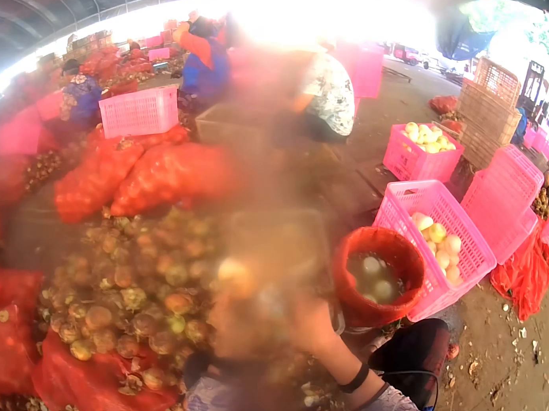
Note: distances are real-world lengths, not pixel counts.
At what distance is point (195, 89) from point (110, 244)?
54.32 inches

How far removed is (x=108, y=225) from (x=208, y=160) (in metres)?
0.675

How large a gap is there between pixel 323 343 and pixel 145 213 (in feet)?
3.785

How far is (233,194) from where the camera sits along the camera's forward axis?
4.699ft

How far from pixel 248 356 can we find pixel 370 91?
2.732 metres

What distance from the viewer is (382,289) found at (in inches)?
30.17

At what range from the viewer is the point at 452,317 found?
873 mm

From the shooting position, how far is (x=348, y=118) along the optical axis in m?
1.332

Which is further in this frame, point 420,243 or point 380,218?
point 380,218

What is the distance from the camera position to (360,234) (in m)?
0.780

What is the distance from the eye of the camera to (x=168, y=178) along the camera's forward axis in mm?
1179

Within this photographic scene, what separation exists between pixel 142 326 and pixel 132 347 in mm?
93

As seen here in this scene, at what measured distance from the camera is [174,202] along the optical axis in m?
1.236

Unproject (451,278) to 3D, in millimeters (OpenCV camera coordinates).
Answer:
(752, 307, 790)

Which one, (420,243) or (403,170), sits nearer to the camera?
(420,243)

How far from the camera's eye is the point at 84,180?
105.8 centimetres

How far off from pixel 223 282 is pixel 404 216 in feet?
2.288

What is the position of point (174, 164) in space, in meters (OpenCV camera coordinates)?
(-0.516, -0.216, 1.180)

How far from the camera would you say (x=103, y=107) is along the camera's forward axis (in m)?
1.259

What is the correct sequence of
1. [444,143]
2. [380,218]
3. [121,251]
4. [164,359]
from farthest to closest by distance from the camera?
[444,143]
[380,218]
[121,251]
[164,359]

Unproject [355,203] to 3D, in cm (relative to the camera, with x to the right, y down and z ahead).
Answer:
(45.8, -0.9, 132.2)

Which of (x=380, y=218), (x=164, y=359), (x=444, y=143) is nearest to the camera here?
(x=164, y=359)

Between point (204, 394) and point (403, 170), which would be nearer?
point (204, 394)
